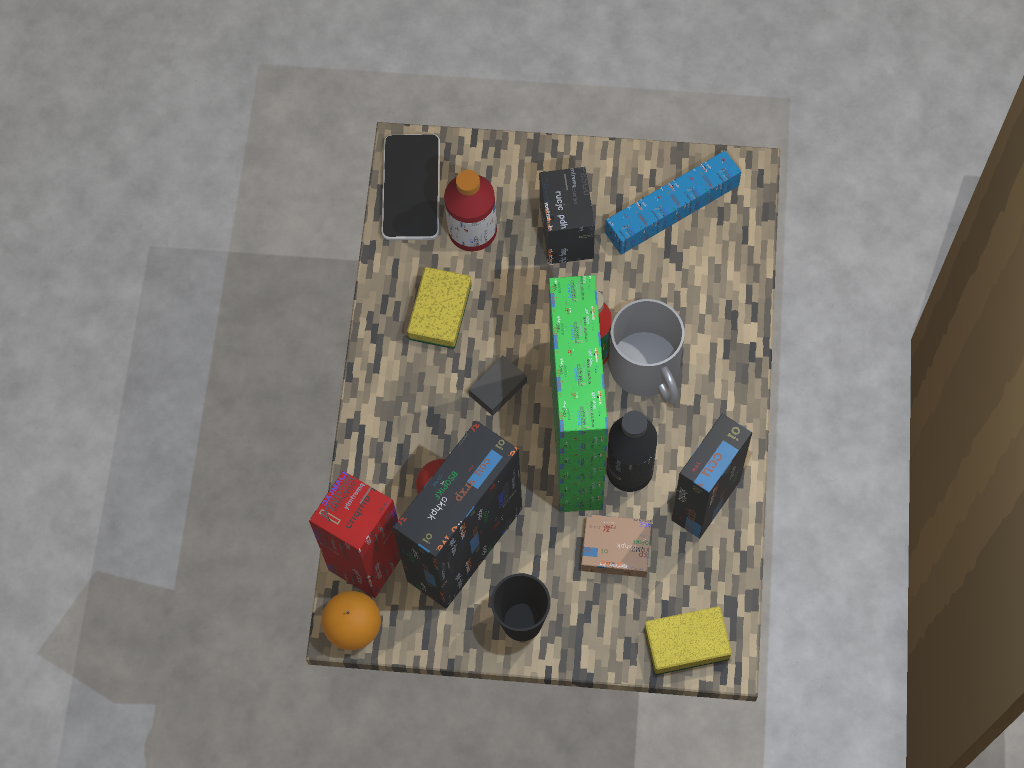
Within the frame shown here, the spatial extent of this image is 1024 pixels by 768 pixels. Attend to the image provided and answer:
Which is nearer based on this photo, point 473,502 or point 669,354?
point 473,502

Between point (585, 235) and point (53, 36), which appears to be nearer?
point (585, 235)

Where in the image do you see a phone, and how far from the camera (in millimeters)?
[411, 187], 2545 millimeters

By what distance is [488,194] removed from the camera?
2428 millimetres

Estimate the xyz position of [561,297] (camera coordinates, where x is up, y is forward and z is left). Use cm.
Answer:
(9.9, 217.3, -5.7)

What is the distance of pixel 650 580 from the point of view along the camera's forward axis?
234.1 cm

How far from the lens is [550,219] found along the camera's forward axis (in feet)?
7.948

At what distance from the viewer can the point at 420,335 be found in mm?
2446

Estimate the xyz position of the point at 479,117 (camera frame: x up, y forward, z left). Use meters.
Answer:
(0.463, 3.303, 0.056)

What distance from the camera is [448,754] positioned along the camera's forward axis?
2.887 metres

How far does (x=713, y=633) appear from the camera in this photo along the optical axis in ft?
7.485

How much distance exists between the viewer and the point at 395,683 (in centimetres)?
293.0

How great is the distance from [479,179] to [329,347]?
0.814 metres

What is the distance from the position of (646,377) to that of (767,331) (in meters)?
0.195

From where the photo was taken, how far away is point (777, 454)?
3056mm

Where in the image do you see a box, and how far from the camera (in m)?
(357,533), 2.163 m

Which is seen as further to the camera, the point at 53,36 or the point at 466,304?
the point at 53,36

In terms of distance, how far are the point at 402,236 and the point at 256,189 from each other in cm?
81.0

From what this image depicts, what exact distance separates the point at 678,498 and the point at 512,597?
0.770 ft
